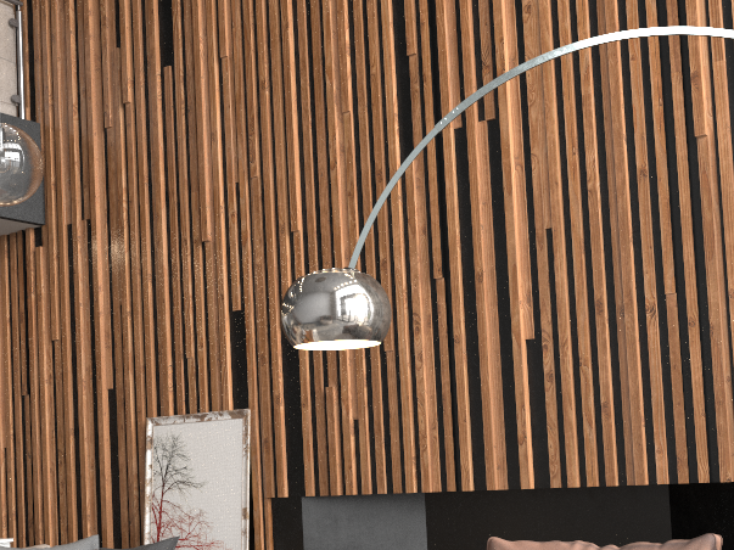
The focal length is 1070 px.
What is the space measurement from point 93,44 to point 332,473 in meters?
2.95

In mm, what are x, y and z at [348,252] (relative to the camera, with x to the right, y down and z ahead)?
(-84, -102, 5107)

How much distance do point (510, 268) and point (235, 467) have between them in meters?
1.78

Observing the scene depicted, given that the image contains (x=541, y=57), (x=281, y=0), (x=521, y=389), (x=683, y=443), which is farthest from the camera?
(x=281, y=0)

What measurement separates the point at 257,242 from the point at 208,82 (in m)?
0.94

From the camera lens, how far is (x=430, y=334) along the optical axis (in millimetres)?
4781

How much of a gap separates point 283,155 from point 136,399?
1575 mm

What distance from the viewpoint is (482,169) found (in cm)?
472

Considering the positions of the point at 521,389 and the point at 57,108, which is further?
the point at 57,108

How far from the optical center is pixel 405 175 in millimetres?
4942

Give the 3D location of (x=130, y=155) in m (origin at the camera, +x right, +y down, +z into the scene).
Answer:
(-1.29, -0.64, 6.05)

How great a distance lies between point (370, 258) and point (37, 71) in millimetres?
2752

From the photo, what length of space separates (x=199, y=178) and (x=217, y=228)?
325 mm

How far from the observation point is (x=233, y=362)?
18.0 feet

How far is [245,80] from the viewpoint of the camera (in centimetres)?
563

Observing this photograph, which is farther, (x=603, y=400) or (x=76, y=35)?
(x=76, y=35)

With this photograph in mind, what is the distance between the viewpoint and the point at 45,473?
6.21 m

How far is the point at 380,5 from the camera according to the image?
517cm

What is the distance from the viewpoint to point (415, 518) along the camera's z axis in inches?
205

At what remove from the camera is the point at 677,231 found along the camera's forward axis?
4.17m

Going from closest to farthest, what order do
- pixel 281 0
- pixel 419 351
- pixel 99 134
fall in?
1. pixel 419 351
2. pixel 281 0
3. pixel 99 134

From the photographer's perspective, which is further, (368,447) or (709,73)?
(368,447)

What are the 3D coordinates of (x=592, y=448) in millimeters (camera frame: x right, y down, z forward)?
(914, 701, 4237)
